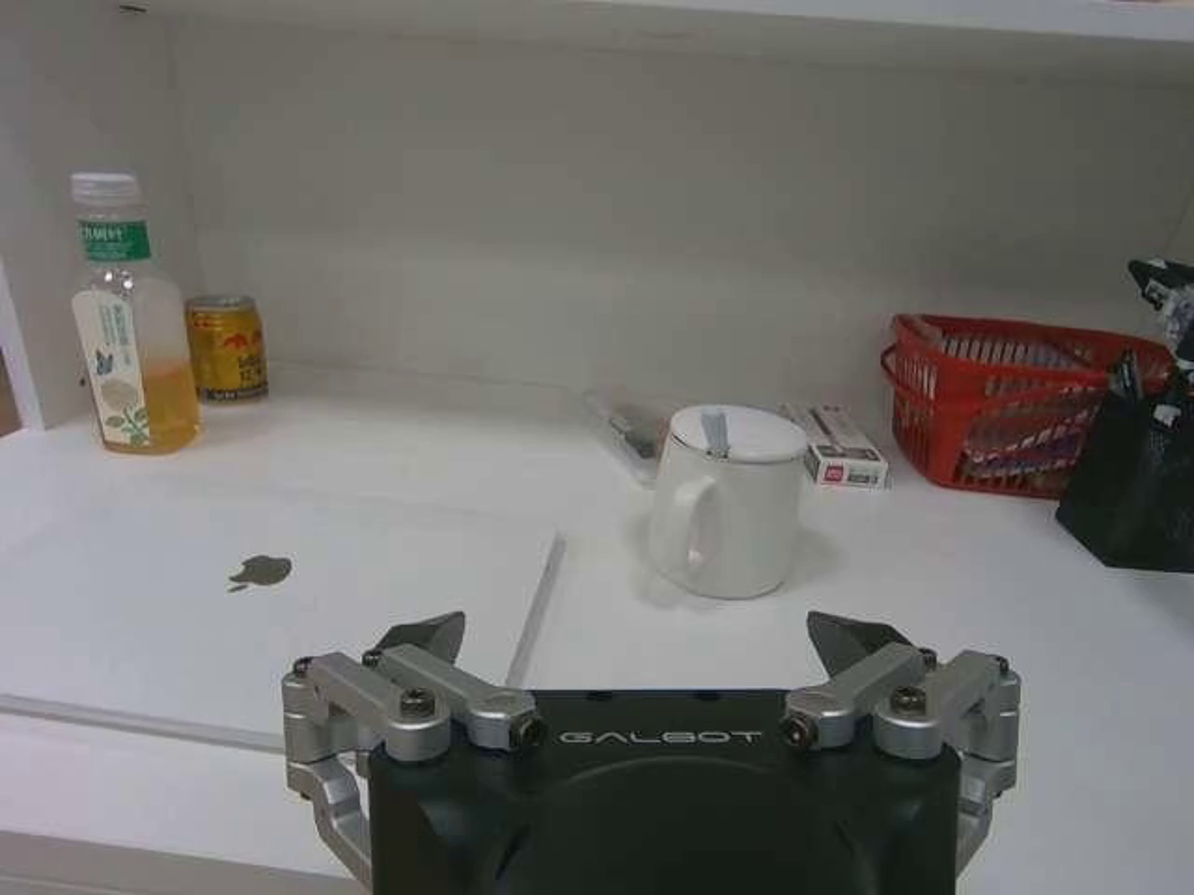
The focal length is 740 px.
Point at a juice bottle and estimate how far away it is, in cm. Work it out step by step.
Location: (125, 302)
Endpoints: (108, 175), (149, 451)
Apparent size = sqrt((149 - 108)^2 + (451 - 175)^2) = 279 px
Actual size: about 20.0 cm
Depth = focal length * actual size / apparent size = 740 * 20.0 / 279 = 53.0 cm
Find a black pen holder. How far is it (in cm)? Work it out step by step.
Location: (1129, 495)
Endpoints: (1123, 565), (1134, 402)
Apparent size = sqrt((1134 - 1123)^2 + (565 - 402)^2) = 163 px
Actual size: about 11.6 cm
Depth = focal length * actual size / apparent size = 740 * 11.6 / 163 = 52.7 cm
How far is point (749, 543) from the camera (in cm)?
43.4
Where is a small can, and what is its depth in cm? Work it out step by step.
Location: (226, 336)
Endpoints: (220, 295), (234, 399)
Apparent size = sqrt((234 - 220)^2 + (399 - 295)^2) = 105 px
Actual size: about 9.4 cm
Depth = focal length * actual size / apparent size = 740 * 9.4 / 105 = 66.2 cm
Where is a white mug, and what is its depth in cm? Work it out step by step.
Location: (728, 485)
Endpoints: (714, 594), (740, 408)
Apparent size = sqrt((740 - 714)^2 + (594 - 408)^2) = 188 px
Actual size: about 11.7 cm
Depth = focal length * actual size / apparent size = 740 * 11.7 / 188 = 46.1 cm
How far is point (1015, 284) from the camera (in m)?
0.710
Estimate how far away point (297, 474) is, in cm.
56.1
